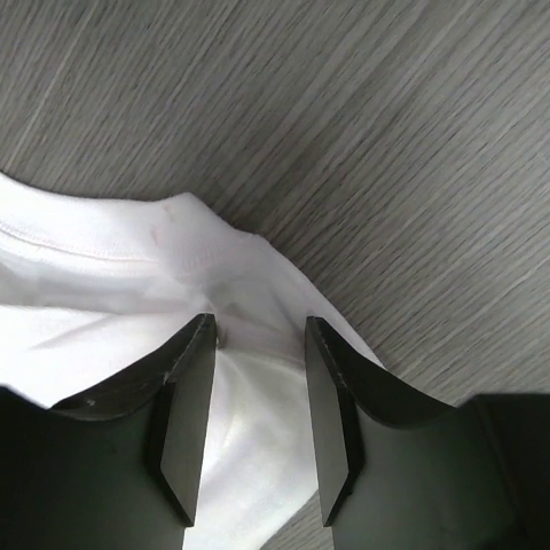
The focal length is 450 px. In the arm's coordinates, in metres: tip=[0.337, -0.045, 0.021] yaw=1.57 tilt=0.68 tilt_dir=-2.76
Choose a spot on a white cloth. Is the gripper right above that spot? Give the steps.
White cloth: pixel (33, 291)
Going straight down, the gripper lands at: (263, 322)
Offset right in the picture ≈ -0.089 m
Offset up in the picture ≈ 0.005 m
Picture right, in the arm's axes = (cos(yaw), sin(yaw)) = (cos(1.57), sin(1.57)) = (0.001, 1.000)
Picture up, in the arm's axes = (-sin(yaw), cos(yaw)) = (-1.000, 0.001)
Move = offset right · picture right + offset up · picture up = -0.089 · (0.001, 1.000) + 0.005 · (-1.000, 0.001) = (-0.005, -0.089) m
Target = tip + move = (0.337, -0.045) + (-0.005, -0.089) = (0.332, -0.134) m
Length of the move = √((-0.005)² + (-0.089)²) = 0.089 m
Lined up (within 0.02 m)? 0.089 ≥ 0.02, so no
